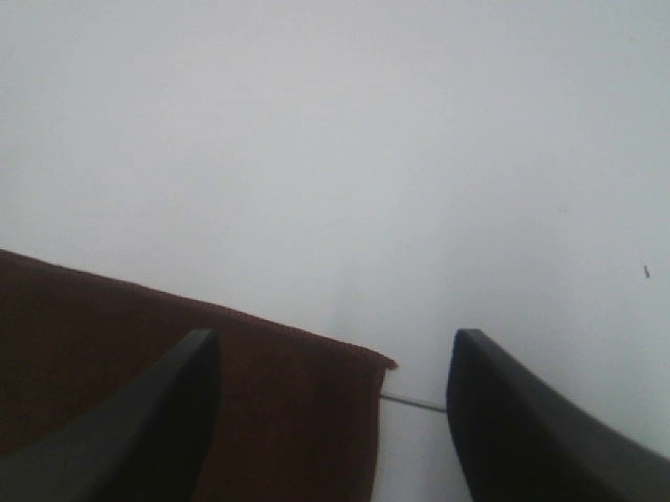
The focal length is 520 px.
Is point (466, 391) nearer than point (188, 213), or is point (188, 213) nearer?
point (466, 391)

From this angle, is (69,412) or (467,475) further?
(69,412)

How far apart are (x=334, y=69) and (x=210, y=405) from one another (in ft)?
0.87

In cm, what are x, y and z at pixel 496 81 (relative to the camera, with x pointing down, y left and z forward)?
(-9.9, -10.5, 34.2)

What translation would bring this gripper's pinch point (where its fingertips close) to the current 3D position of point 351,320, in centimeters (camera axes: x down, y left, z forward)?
(1.1, -0.7, 13.2)

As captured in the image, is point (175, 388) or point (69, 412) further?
point (69, 412)

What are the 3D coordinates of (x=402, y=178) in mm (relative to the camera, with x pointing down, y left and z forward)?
(-31, -38, 295)

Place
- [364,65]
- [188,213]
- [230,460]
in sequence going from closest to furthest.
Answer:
[230,460]
[188,213]
[364,65]

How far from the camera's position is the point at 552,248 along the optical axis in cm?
28.2

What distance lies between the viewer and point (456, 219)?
285 mm

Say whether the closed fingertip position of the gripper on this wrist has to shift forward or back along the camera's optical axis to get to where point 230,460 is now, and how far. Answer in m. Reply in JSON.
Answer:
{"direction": "forward", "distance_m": 0.096}

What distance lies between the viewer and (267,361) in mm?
238

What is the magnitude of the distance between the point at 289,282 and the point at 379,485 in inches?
3.88

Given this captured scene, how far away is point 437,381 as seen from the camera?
242mm

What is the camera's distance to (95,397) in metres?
0.23

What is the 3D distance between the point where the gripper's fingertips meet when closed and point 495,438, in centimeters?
3.9

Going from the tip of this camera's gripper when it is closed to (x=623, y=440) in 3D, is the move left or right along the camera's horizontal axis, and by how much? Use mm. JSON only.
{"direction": "right", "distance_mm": 41}

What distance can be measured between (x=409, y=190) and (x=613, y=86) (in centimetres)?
17.1

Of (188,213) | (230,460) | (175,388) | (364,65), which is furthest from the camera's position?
(364,65)

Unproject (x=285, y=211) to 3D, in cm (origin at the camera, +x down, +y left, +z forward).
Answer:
(-1.1, 2.7, 27.7)

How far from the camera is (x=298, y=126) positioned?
0.31 metres

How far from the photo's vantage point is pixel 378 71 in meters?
0.34

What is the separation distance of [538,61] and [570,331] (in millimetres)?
191

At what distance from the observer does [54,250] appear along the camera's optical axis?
0.842 feet

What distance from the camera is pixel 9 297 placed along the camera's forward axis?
24.2 cm

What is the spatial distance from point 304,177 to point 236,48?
0.11 meters

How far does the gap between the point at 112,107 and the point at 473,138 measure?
0.692 feet
